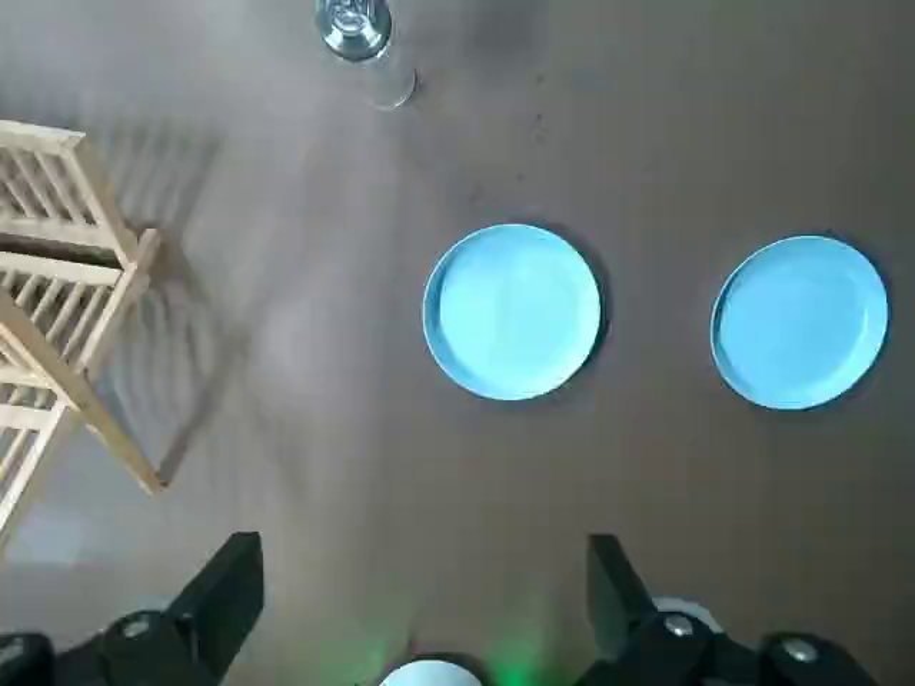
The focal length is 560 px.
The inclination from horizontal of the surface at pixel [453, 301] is 1°.
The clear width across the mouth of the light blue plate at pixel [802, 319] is 167 millimeters.
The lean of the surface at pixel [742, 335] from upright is 89°.
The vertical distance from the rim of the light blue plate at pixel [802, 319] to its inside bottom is 12 millimeters.
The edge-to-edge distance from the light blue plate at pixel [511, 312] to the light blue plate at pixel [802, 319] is 120 millimeters.
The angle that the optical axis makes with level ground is 79°.
